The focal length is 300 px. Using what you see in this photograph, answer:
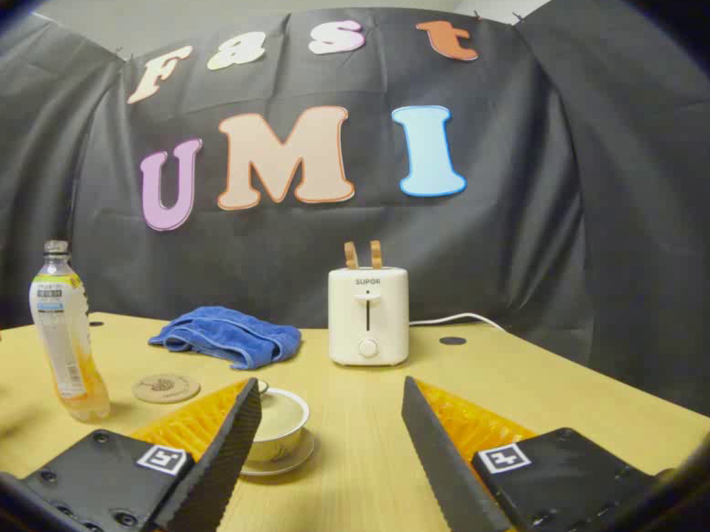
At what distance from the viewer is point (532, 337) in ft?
2.32

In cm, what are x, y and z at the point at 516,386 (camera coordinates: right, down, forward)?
(23.3, 19.4, 34.0)

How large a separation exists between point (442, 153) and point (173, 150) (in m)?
0.88

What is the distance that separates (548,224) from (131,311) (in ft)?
4.58

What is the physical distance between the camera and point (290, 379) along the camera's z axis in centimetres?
42.0

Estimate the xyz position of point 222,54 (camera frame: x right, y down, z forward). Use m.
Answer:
(-0.503, -0.948, 0.771)

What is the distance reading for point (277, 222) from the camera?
0.79 metres

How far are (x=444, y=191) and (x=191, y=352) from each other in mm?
755

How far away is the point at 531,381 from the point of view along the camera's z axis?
34.7cm

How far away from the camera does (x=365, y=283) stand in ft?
1.54

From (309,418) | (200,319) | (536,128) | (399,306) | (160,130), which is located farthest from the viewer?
(160,130)

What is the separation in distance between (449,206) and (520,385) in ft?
1.82

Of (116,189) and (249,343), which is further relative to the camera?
(116,189)

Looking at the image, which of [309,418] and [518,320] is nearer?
[309,418]

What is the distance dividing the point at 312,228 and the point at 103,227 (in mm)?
832

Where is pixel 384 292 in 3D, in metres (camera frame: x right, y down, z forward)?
(0.047, 0.048, 0.466)

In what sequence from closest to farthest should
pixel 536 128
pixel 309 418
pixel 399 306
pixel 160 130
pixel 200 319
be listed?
pixel 309 418 → pixel 399 306 → pixel 200 319 → pixel 536 128 → pixel 160 130

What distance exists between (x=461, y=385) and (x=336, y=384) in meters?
0.18

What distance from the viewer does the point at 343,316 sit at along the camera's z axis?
0.48 m

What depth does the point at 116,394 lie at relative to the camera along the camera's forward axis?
26.5 cm

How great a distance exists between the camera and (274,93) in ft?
2.49

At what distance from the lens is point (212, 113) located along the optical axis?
0.77 meters

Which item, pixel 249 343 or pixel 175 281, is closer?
pixel 249 343
